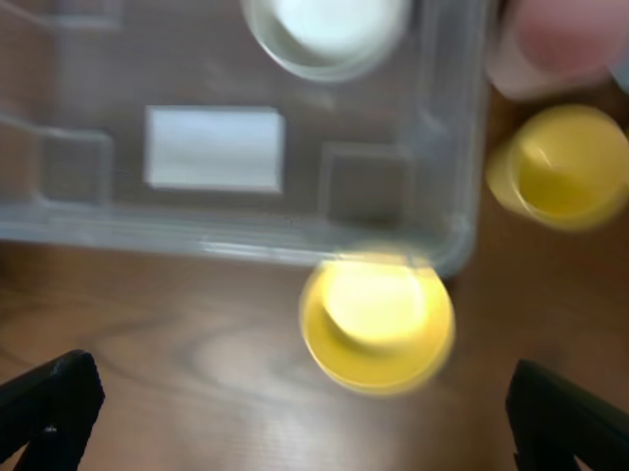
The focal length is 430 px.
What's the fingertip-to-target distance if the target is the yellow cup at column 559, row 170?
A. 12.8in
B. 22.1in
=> A
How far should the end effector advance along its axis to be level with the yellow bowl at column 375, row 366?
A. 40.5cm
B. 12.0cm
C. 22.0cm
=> C
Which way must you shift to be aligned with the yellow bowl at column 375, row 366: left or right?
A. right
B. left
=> A
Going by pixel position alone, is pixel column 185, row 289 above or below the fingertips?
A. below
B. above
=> B
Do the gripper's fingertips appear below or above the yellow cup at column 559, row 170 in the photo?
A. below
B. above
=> A
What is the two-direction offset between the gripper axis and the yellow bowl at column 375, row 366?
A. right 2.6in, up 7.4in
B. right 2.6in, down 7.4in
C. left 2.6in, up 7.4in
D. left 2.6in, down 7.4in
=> B
